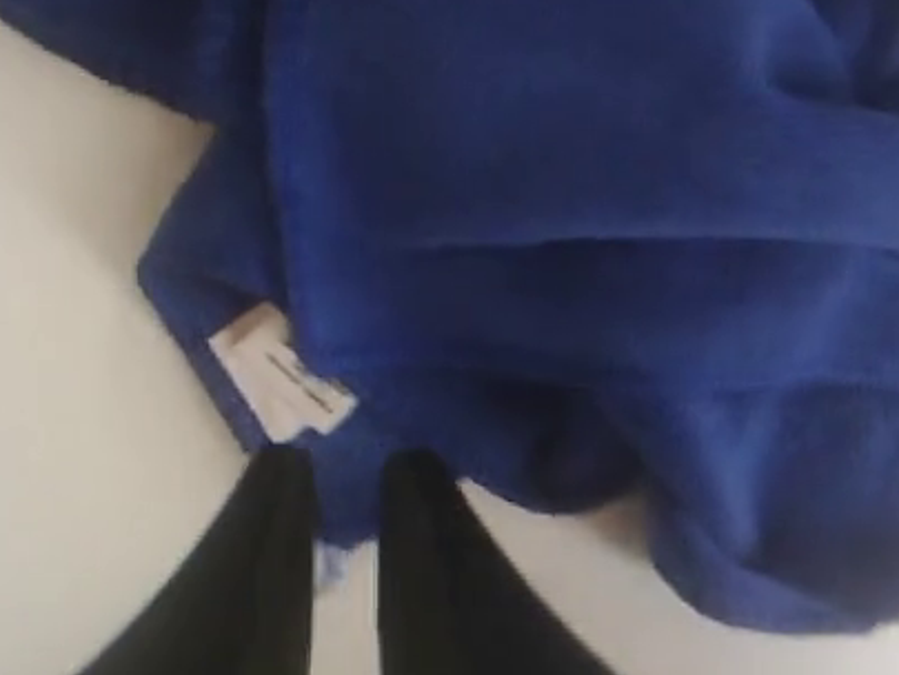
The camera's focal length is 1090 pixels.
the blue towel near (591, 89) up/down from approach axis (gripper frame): Up 36 mm
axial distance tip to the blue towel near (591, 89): 57 mm
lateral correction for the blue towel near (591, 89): Right
